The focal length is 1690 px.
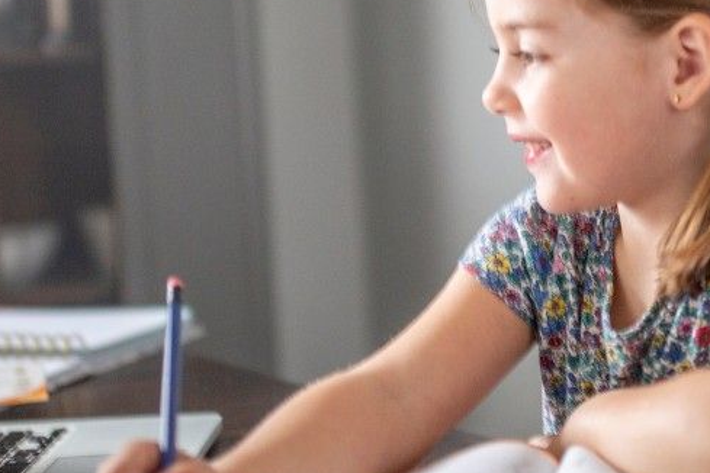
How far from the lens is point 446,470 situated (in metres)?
0.89

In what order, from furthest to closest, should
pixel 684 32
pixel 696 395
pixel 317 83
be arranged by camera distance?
1. pixel 317 83
2. pixel 684 32
3. pixel 696 395

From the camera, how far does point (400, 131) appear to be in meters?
2.94

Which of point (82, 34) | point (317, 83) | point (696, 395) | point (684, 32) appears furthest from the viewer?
point (317, 83)

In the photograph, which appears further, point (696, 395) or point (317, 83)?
point (317, 83)

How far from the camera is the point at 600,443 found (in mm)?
934

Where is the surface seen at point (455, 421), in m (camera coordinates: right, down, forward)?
(0.07, 0.12, 1.11)

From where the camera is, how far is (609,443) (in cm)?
92

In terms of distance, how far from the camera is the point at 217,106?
2.57 metres

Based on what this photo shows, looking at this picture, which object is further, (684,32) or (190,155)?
(190,155)

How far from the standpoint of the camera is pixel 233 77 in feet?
8.44

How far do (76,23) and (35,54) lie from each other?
76 millimetres

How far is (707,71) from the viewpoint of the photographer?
1116 millimetres

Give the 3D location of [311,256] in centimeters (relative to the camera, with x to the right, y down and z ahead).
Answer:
(-8, 4, 305)

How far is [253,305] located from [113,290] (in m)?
0.22

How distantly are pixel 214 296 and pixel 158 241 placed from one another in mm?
122

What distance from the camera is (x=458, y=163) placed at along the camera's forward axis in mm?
2773

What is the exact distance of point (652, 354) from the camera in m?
1.18

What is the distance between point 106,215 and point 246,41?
1.11 ft

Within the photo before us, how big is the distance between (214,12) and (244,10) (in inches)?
1.8

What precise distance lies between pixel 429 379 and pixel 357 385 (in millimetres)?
77

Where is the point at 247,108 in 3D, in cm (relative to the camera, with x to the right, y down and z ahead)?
(-16, -20, 258)
